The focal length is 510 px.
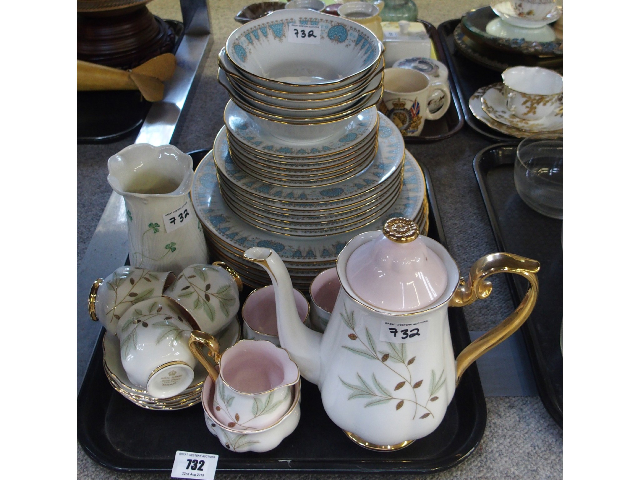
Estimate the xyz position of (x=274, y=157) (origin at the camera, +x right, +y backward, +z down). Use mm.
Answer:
(-54, -612, -99)

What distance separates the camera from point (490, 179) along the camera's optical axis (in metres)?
0.94

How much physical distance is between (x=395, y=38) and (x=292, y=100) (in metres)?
0.71

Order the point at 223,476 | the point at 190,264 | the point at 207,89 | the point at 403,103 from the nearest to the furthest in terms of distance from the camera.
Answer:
the point at 223,476 < the point at 190,264 < the point at 403,103 < the point at 207,89

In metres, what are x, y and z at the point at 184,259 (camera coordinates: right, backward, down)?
(-0.17, -0.63, 0.02)

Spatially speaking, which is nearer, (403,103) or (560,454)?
(560,454)

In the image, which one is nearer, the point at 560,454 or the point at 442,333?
the point at 442,333

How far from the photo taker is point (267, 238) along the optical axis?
0.66m

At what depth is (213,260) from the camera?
0.72 metres

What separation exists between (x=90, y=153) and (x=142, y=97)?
177 millimetres

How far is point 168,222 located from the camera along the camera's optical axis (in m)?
0.58

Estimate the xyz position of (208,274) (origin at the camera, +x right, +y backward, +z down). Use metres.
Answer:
(-0.13, -0.58, 0.04)

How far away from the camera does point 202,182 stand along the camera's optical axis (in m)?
0.74

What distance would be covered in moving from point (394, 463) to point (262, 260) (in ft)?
0.82

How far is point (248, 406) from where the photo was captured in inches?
18.5

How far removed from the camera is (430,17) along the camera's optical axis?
155 cm

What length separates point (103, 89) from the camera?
110 centimetres

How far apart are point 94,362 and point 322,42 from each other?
49cm

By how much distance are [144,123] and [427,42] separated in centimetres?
64

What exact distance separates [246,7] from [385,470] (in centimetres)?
114

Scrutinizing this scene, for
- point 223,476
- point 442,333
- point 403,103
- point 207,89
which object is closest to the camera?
point 442,333

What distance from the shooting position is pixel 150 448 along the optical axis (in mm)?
540

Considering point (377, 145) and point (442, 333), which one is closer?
point (442, 333)
